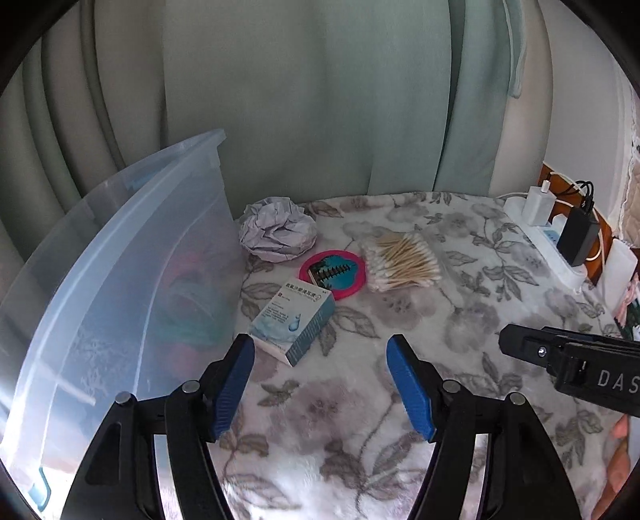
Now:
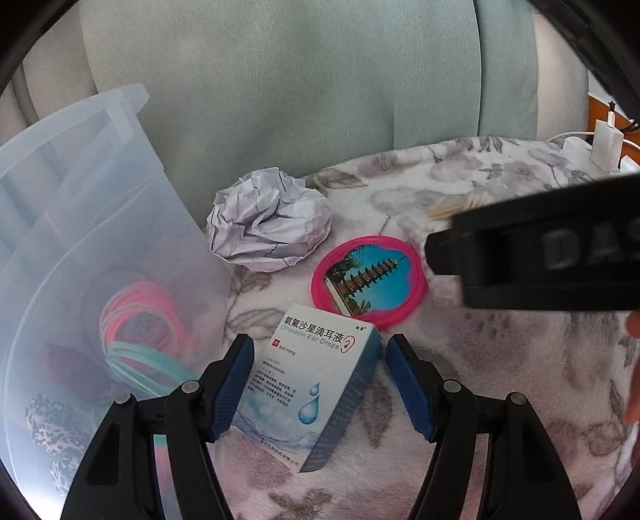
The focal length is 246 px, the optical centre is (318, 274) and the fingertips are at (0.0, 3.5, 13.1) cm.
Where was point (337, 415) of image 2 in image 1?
[307, 330]
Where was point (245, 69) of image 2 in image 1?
[279, 123]
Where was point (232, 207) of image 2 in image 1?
[262, 219]
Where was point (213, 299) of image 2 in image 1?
[233, 273]
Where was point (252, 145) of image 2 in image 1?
[272, 175]
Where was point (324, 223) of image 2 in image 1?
[312, 238]
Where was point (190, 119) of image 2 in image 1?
[233, 147]
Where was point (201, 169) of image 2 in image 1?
[234, 184]
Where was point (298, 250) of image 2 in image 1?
[295, 251]
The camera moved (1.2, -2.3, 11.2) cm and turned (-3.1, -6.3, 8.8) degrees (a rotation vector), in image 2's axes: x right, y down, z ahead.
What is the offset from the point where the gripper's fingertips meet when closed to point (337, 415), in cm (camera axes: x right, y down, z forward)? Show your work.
Same point in image 1: (307, 330)
Lens distortion: too large to triangulate
Depth: about 8.9 cm
Right of the camera: about 0.8 cm
Down from the camera: about 5.8 cm
From the fingertips = (right, down, depth) - fingertips = (0.8, 5.8, 8.9) - (0.0, 3.5, 13.1) = (0.8, 2.3, -4.2) cm
Between the fingers? maybe
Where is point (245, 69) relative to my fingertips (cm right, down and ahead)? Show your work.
Same point in image 1: (279, 123)
Lens distortion: too large to triangulate
Depth: about 14.4 cm
Right of the camera: about -6.1 cm
Down from the camera: about -17.2 cm
From the fingertips = (right, down, depth) - fingertips = (-6.1, -17.2, 14.4) - (0.0, 3.5, 13.1) = (-6.1, -20.7, 1.3) cm
Between the fingers? no
